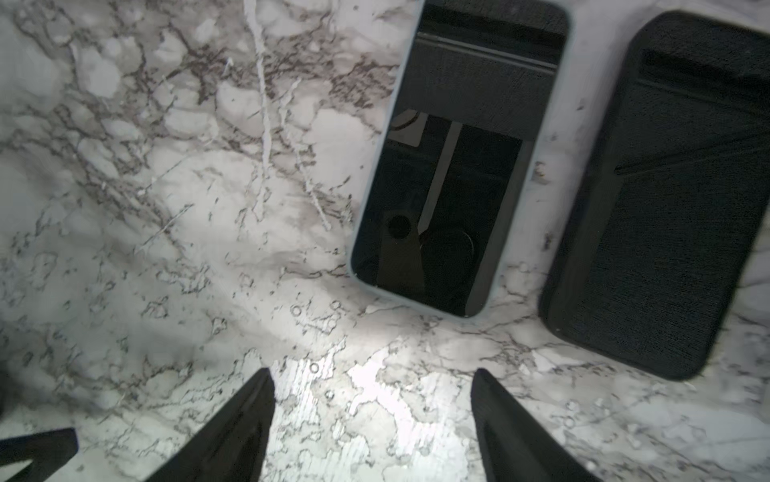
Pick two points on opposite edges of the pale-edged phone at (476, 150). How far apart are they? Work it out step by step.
Physical size ≈ 7.0 cm
Endpoints: (389, 124), (528, 166)
Size in the image = sqrt((528 - 389)^2 + (166 - 124)^2) = 145 px
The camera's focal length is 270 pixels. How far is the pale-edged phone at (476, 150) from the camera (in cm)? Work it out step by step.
Depth = focal length * physical size / size in the image = 270 * 7.0 / 145 = 13.0 cm
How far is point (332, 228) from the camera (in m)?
0.147
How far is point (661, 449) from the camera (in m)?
0.134
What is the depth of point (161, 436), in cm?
15.6
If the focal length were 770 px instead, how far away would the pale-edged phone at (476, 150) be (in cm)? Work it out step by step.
Depth = focal length * physical size / size in the image = 770 * 7.0 / 145 = 37.2 cm
